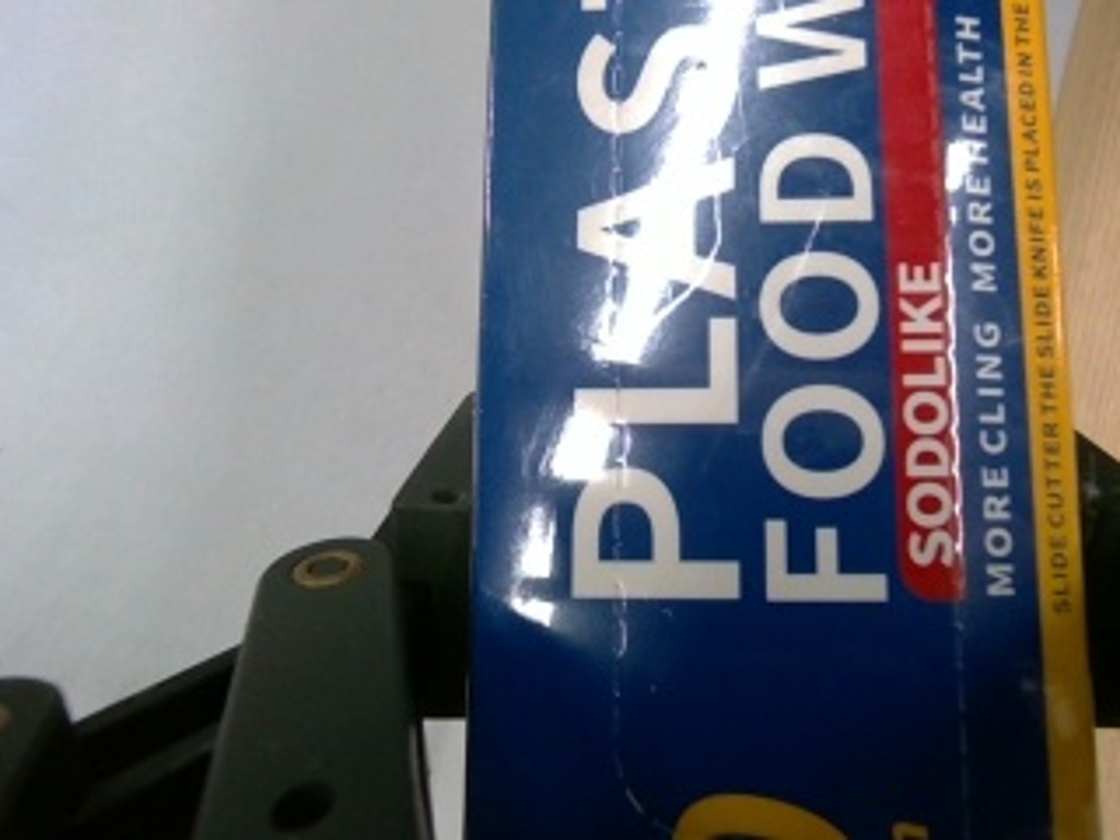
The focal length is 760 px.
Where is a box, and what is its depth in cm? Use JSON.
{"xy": [764, 435], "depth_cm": 7.4}
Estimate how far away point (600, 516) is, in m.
0.074
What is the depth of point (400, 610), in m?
0.069
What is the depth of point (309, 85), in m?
0.190
